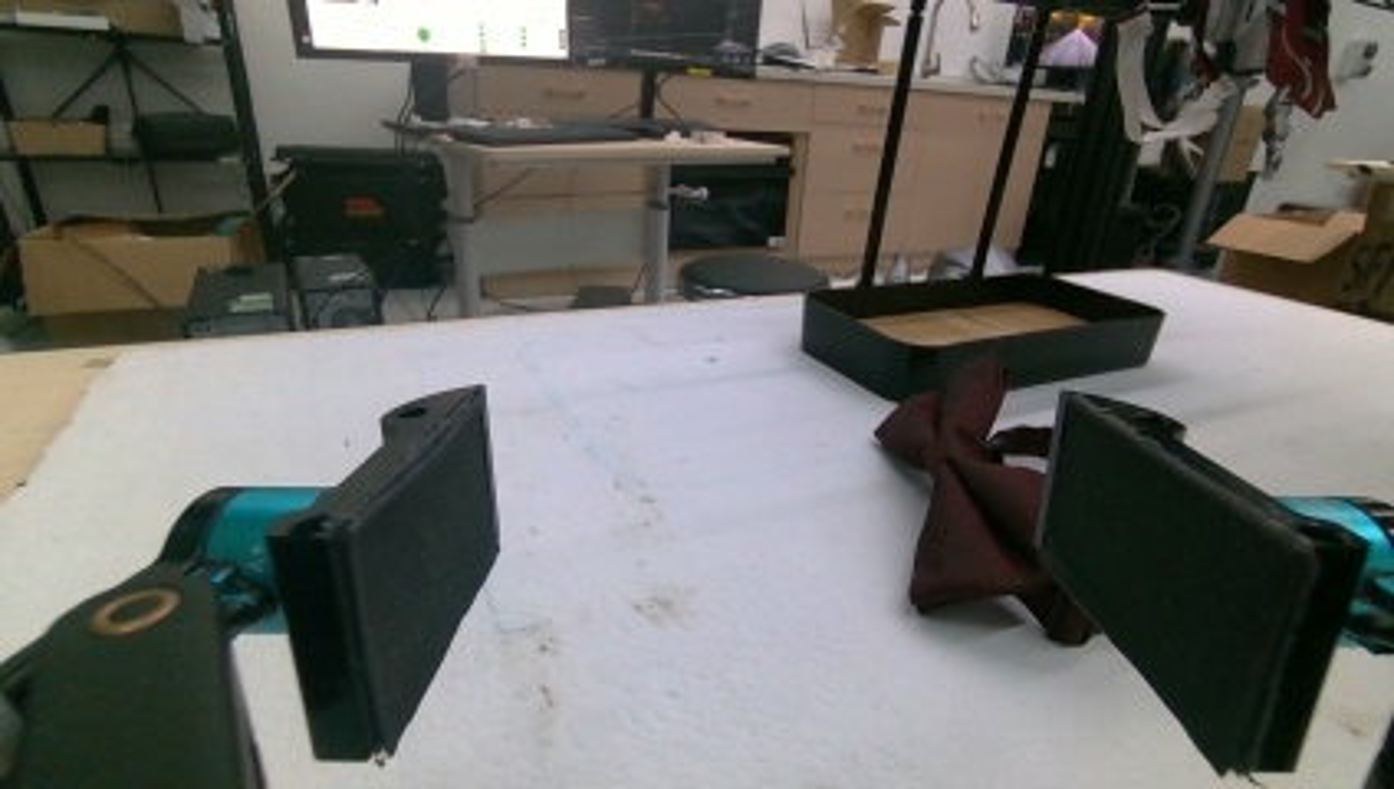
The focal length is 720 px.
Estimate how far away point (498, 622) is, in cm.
19.0
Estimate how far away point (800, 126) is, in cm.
276.9
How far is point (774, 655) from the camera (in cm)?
18.5
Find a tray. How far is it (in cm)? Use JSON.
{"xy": [1063, 336], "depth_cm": 36.3}
